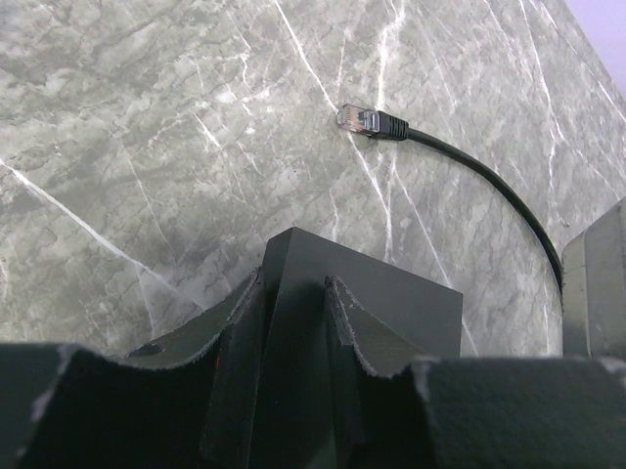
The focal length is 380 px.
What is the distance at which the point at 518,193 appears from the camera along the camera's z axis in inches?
11.22

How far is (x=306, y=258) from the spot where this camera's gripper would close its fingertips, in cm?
1.0

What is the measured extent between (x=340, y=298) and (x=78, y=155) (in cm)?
11.2

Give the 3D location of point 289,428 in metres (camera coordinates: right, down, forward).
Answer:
(-0.008, 0.067, 0.133)

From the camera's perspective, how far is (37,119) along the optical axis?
13.8 centimetres

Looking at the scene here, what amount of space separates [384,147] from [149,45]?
0.13 m

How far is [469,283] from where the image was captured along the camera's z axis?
0.23 meters

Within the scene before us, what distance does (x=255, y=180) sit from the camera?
177 mm

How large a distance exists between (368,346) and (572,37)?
19.24 inches

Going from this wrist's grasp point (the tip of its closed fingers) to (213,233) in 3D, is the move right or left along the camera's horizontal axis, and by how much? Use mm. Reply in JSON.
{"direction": "left", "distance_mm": 35}

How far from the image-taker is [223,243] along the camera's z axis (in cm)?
16.3

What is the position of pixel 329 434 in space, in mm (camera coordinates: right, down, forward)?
(7, 74, 142)

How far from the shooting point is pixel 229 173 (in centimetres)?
17.2

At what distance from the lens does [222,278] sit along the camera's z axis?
15.9 cm

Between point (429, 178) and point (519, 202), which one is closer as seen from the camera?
point (429, 178)

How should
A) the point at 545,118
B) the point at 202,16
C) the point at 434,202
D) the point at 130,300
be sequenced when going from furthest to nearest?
the point at 545,118 → the point at 434,202 → the point at 202,16 → the point at 130,300

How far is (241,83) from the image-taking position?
186 mm

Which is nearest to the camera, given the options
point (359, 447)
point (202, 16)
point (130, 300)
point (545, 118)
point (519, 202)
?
point (359, 447)

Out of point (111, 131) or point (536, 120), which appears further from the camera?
point (536, 120)

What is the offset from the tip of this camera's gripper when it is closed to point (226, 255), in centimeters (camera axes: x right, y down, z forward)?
(-3.0, -1.0, 1.3)

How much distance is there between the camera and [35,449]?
3.0cm

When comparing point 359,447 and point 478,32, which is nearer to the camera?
point 359,447

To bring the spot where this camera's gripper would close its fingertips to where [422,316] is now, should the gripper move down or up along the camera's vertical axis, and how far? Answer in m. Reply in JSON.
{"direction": "down", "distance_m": 0.019}

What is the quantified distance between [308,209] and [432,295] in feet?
0.24

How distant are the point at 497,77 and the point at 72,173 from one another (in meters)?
0.31

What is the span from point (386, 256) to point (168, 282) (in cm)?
11.3

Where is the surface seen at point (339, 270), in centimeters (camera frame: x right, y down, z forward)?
(1.2, 1.4, 15.7)
